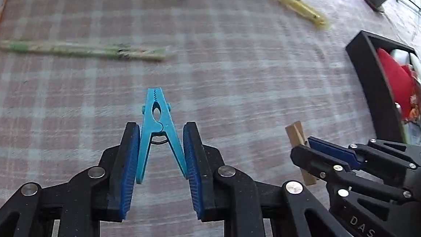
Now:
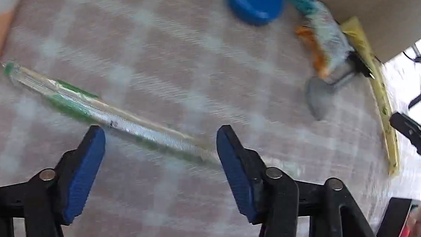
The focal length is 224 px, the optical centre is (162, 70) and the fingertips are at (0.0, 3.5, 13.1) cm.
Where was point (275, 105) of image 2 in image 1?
[146, 3]
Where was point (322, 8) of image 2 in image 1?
out of view
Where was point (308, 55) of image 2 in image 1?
out of view
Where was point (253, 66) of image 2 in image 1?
out of view
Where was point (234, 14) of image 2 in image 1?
out of view
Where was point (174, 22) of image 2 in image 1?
out of view
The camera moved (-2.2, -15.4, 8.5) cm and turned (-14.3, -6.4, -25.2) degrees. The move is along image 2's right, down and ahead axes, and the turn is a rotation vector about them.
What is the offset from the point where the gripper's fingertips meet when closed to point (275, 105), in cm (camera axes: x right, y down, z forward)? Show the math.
In image 1: (146, 3)
Lens distortion: noticeable, but triangulation still works here
With the camera's turn undone = (146, 3) rotated by (14.3, 6.4, 25.2) degrees = (217, -58)
Parallax in y = -58 - 105 = -163 px
Pixels from centre = -58 - 70 = -128 px
Depth = (focal length · move down - pixels from centre · move ahead) / parallax = (224 · (-15.4) - (-128) · 8.5) / (-163) = (-3449.6 - (-1088)) / (-163) = -2361.6 / (-163) = 14.5 cm
Right of the camera ≈ 8.1 cm
Down from the camera ≈ 2.5 cm
Offset = (right, down, depth) - fingertips = (8.1, 2.5, 14.5) - (0.0, 3.5, 13.1) = (8.1, -1.0, 1.4) cm
Between the fingers? no
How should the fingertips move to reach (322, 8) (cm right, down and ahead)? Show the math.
In image 1: out of view, so can't triangulate
Estimated depth ≈ 15.1 cm
Right of the camera ≈ 13.8 cm
Down from the camera ≈ -5.3 cm
Offset = (right, down, depth) - fingertips = (13.8, -5.3, 15.1) - (0.0, 3.5, 13.1) = (13.8, -8.8, 2.0) cm
Between the fingers? no
